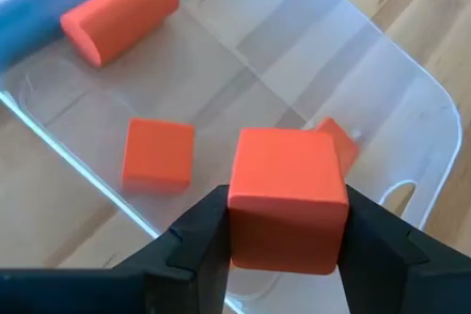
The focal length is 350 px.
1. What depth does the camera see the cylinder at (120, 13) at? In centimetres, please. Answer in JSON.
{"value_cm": 18.2}
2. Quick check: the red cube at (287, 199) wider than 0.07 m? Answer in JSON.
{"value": false}
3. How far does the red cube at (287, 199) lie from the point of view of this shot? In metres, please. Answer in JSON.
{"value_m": 0.086}
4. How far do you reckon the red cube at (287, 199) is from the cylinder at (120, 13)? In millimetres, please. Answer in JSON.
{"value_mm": 149}
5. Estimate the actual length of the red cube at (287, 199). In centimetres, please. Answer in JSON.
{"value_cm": 4.2}
